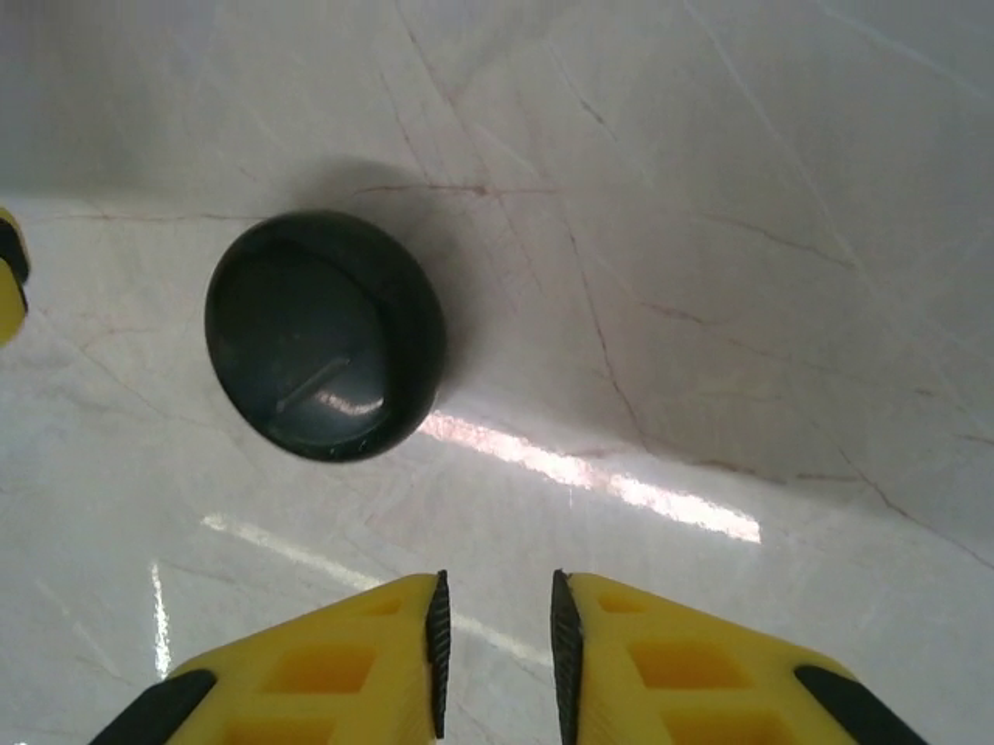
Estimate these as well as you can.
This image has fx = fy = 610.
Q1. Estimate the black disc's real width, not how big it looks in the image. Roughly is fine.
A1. approx. 5 cm

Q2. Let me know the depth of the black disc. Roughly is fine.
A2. approx. 11 cm

